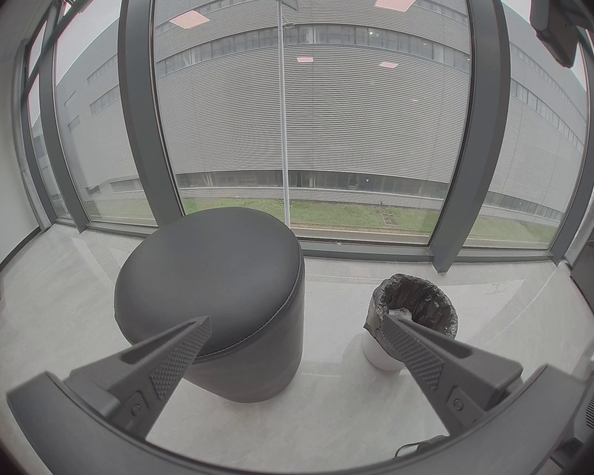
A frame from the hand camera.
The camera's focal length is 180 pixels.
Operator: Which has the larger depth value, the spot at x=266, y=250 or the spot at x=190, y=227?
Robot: spot at x=190, y=227
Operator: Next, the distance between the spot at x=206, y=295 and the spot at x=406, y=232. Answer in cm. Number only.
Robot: 94.7
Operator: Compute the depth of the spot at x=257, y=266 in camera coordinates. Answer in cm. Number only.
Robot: 23.8
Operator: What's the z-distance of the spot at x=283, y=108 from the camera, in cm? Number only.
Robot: 60.0
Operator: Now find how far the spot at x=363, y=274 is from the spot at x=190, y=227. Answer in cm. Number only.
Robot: 73.4
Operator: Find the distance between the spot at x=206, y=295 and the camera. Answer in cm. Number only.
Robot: 19.6
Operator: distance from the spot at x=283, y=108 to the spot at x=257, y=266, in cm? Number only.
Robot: 64.7
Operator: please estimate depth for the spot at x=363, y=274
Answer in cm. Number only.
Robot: 80.7
